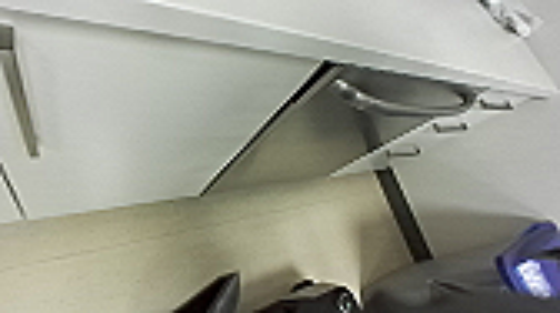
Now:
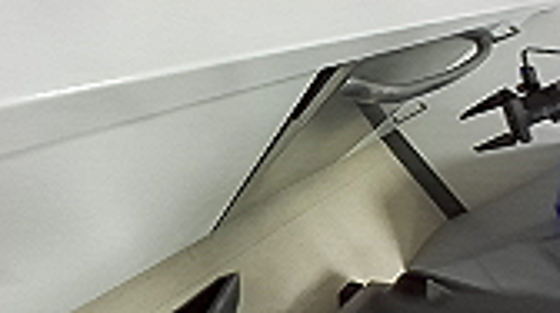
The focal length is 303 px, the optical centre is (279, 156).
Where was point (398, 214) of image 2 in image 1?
[369, 242]
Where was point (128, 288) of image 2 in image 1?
[117, 216]
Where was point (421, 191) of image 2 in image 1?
[397, 229]
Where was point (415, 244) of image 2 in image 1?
[375, 272]
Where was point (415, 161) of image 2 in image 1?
[399, 201]
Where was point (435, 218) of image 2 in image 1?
[402, 255]
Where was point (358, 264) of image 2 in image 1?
[319, 270]
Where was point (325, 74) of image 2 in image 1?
[324, 68]
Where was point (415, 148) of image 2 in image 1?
[402, 189]
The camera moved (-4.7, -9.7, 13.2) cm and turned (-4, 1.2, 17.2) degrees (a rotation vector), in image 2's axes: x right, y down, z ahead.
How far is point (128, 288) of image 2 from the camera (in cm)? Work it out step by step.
In image 1: (117, 216)
Lens distortion: small
Without the rotation = (117, 216) rotated by (4, -1.2, -17.2) degrees = (133, 241)
Disparity in y = 241 - 288 = -47 px
Pixels from centre = 241 - 156 = 85 px
Depth = (focal length * move down - pixels from centre * move ahead) / disparity = (303 * (-9.7) - 85 * 13.2) / (-47) = (-2939.1 - 1122) / (-47) = -4061.1 / (-47) = 86.4 cm
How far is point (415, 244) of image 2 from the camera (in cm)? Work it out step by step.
In image 1: (375, 272)
Lens distortion: small
Without the rotation = (375, 272) rotated by (4, -1.2, -17.2) degrees = (392, 217)
Disparity in y = 217 - 244 = -27 px
Pixels from centre = 217 - 156 = 61 px
Depth = (focal length * move down - pixels from centre * move ahead) / disparity = (303 * (-9.7) - 61 * 13.2) / (-27) = (-2939.1 - 805.2) / (-27) = -3744.3 / (-27) = 138.7 cm
